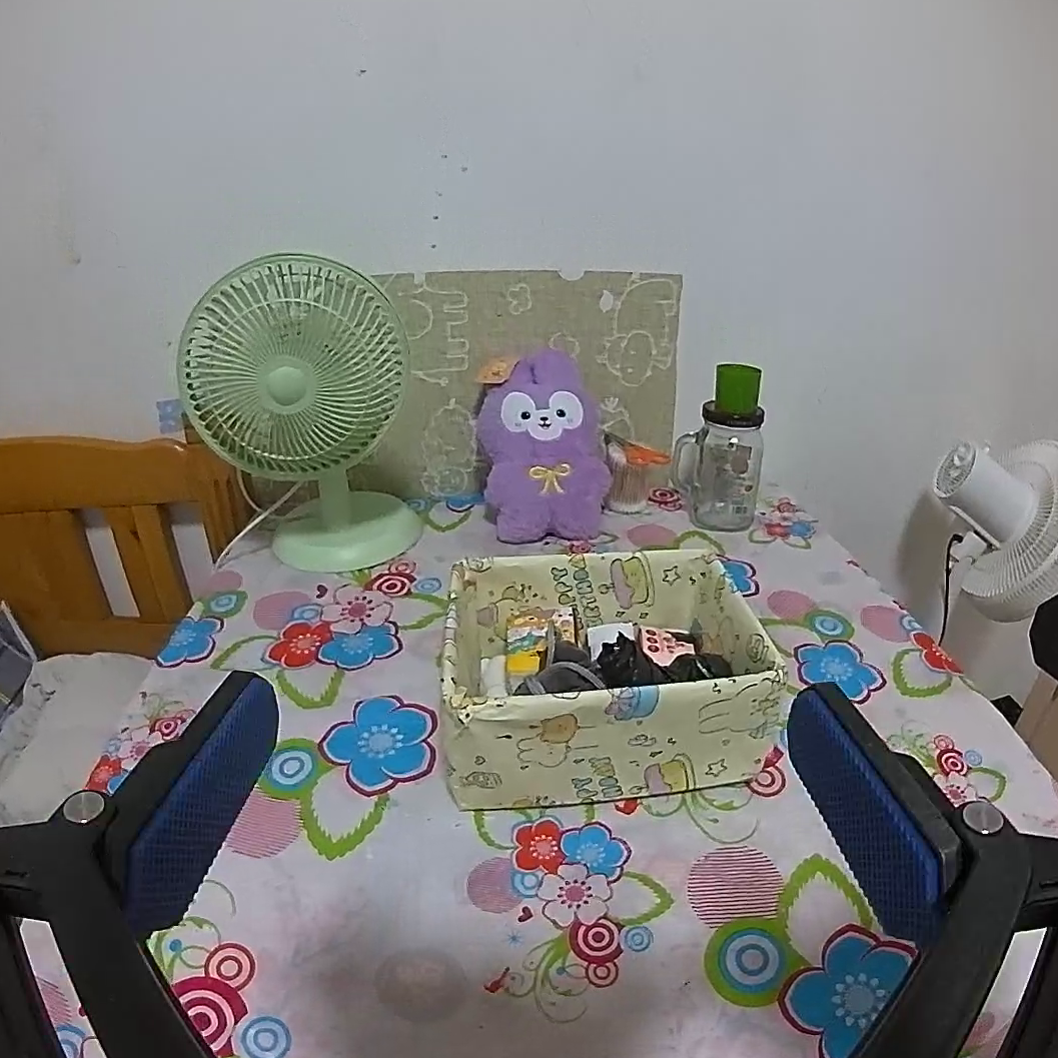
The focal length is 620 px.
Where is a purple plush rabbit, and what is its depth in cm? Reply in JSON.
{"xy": [536, 418], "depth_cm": 68.7}
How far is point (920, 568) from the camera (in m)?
0.96
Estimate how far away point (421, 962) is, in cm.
25.4
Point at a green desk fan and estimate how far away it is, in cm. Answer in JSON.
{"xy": [291, 350], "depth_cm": 49.3}
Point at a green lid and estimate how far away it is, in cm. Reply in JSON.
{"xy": [736, 395], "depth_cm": 65.4}
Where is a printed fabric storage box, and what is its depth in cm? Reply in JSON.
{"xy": [513, 753], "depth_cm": 32.3}
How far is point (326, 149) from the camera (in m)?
0.62
